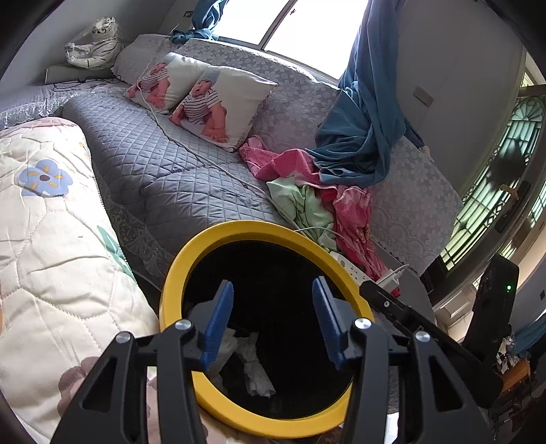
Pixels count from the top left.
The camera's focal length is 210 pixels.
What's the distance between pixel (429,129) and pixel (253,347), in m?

1.321

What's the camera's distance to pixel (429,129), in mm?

839

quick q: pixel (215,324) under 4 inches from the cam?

yes

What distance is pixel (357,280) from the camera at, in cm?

45.3

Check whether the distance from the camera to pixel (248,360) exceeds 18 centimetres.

yes

